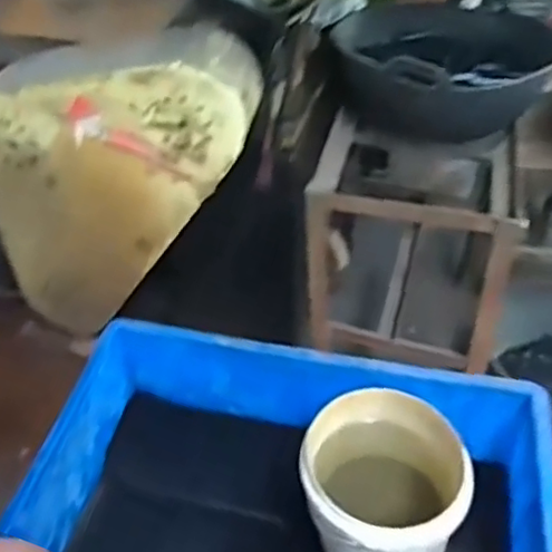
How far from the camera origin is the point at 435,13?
1.544 m

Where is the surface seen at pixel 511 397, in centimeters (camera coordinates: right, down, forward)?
(25.3, 12.9, 78.2)

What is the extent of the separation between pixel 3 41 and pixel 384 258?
114.0 cm

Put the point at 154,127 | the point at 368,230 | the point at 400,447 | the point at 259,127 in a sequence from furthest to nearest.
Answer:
the point at 368,230 → the point at 259,127 → the point at 154,127 → the point at 400,447

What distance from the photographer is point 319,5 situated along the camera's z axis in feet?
3.972

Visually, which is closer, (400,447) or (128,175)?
(400,447)

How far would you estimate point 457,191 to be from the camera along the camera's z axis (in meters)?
1.965

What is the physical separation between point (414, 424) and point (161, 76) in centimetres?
66.9

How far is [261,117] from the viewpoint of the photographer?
1261 millimetres

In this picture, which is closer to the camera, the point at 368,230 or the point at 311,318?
the point at 311,318

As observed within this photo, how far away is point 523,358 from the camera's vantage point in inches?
66.05

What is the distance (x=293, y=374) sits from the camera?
819 millimetres

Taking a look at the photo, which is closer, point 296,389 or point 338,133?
point 296,389

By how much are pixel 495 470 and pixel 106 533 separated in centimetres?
45.6

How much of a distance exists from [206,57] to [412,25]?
2.098 feet

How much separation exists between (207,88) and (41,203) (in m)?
0.500

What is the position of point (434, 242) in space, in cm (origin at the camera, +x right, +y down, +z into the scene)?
(41.6, -9.4, 184.1)

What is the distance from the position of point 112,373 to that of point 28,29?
94.3 centimetres

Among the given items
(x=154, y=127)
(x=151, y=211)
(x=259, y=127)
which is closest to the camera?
(x=154, y=127)

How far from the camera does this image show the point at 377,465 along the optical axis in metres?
0.826

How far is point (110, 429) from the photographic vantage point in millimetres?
885

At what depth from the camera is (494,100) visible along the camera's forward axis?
1.376 m

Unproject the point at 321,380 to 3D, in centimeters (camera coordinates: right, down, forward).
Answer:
(5.1, 12.0, 80.9)
